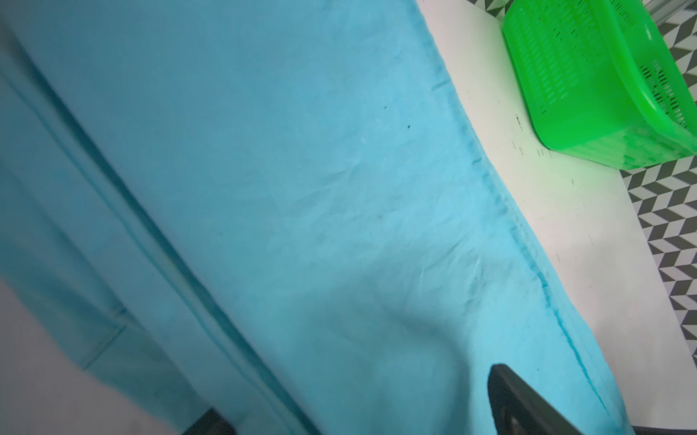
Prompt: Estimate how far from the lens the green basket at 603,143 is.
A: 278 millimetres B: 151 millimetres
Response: A

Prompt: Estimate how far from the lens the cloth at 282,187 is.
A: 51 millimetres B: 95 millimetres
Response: B

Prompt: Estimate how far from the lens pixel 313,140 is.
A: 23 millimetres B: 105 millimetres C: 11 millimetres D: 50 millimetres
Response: B

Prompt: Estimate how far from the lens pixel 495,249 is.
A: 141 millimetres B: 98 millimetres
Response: A

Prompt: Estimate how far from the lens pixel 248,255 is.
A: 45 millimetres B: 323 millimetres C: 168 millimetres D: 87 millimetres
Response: D

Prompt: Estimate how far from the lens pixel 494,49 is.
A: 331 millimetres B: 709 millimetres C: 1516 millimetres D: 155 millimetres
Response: A

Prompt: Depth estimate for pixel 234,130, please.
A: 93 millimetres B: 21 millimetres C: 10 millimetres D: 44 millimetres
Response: A

